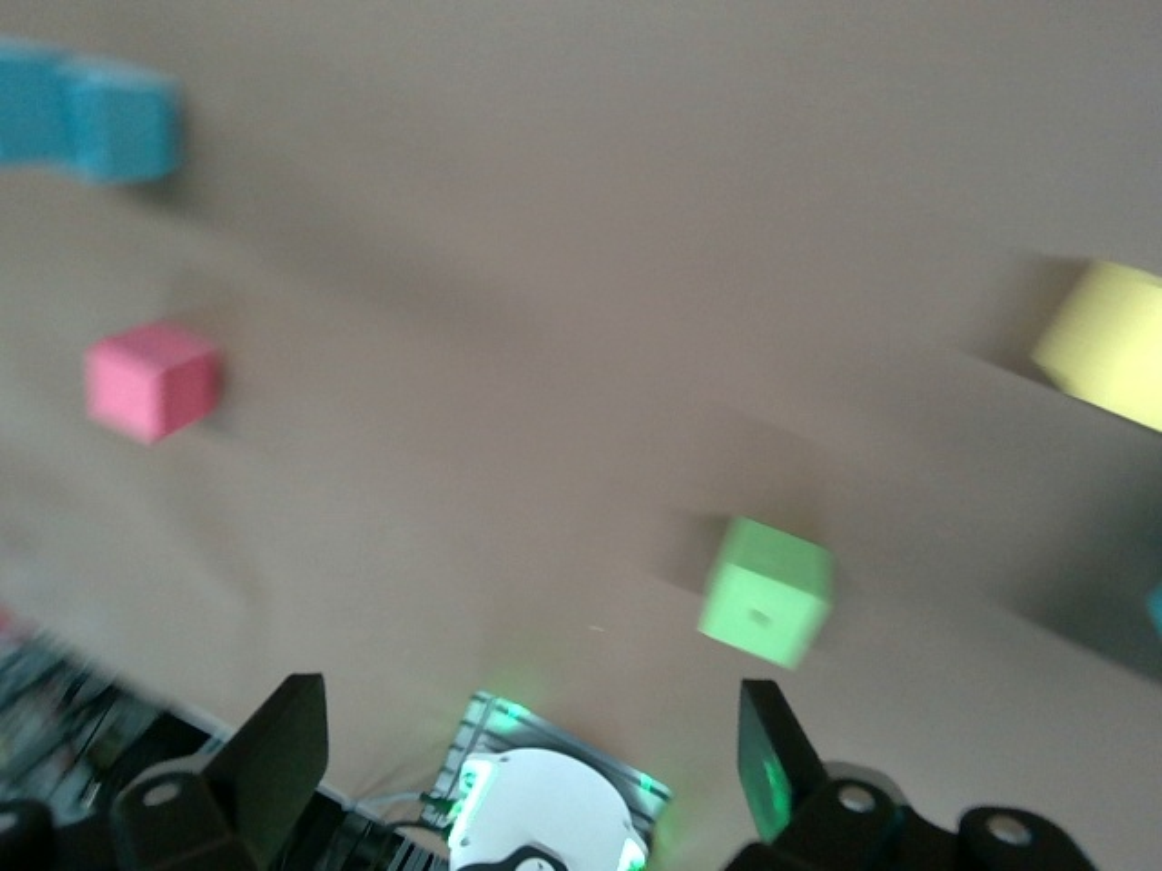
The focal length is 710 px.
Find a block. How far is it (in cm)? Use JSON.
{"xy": [768, 594], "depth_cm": 43.5}
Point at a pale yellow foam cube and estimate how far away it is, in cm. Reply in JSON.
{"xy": [1099, 352], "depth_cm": 33.9}
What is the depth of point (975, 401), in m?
0.409
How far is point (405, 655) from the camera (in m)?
0.640
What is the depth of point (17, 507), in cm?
71.8
